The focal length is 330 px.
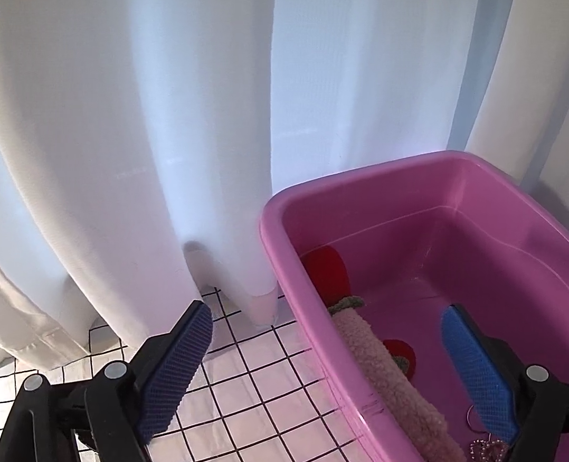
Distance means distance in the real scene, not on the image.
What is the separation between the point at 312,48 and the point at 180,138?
0.127 m

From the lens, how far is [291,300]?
0.610 feet

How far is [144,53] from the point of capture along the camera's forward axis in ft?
0.574

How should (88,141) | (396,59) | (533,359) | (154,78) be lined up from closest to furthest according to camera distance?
1. (88,141)
2. (154,78)
3. (396,59)
4. (533,359)

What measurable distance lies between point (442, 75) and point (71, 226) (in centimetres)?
31.2

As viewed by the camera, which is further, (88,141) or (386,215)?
(386,215)

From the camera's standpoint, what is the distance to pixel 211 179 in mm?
244

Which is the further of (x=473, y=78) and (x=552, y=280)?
(x=473, y=78)

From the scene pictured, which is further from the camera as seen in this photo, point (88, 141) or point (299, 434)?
point (299, 434)

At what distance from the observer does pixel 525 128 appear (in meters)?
0.245

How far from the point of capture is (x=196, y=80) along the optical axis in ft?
0.593

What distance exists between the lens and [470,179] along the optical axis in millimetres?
304

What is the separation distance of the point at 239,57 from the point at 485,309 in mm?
367

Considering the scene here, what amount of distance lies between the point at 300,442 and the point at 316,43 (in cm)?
36.8

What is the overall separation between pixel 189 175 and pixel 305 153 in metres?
0.114

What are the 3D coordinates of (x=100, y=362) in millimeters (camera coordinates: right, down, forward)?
(-229, 159, 326)

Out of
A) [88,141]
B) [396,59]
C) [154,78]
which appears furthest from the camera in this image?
[396,59]

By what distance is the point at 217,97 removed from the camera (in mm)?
182

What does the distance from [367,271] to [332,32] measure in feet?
0.831

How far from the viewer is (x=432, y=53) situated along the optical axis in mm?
219

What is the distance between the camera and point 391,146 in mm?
296

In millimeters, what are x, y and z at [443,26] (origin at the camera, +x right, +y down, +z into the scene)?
(125, -167, 201)

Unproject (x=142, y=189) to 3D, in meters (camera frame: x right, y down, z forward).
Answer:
(-0.097, -0.027, 0.204)
